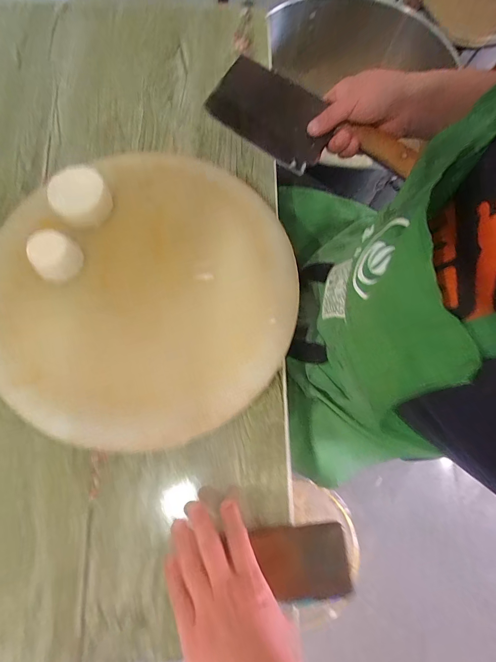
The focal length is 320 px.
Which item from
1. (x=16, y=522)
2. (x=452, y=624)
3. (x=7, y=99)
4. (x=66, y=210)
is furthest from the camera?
(x=452, y=624)

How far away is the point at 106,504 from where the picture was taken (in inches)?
14.64

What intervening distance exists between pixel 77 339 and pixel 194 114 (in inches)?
16.21

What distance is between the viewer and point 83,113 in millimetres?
537

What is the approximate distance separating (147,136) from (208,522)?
21.99 inches

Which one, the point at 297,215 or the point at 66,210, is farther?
the point at 297,215

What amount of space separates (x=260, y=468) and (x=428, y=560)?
78.6 centimetres

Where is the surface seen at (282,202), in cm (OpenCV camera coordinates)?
(5.8, -21.8, 53.7)

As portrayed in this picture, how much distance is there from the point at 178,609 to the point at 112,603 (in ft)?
0.41

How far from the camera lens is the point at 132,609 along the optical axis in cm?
34.3

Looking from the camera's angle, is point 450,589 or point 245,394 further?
point 450,589

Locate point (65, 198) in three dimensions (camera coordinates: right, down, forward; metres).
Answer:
(-0.239, -0.173, 0.415)

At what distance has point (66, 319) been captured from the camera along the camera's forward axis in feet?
1.27

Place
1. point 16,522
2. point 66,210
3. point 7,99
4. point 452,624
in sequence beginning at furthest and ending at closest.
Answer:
point 452,624 > point 7,99 > point 66,210 > point 16,522

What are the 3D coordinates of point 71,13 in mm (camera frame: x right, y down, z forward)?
(-309, -555, 554)

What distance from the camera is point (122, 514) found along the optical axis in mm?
370

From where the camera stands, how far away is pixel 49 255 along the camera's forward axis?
0.40 meters

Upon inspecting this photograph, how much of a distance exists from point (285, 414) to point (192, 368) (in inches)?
5.24

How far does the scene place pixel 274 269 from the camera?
426mm

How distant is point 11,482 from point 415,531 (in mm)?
944

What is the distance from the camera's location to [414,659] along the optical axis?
775mm

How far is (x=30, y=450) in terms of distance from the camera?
0.38m

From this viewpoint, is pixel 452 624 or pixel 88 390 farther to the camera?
pixel 452 624
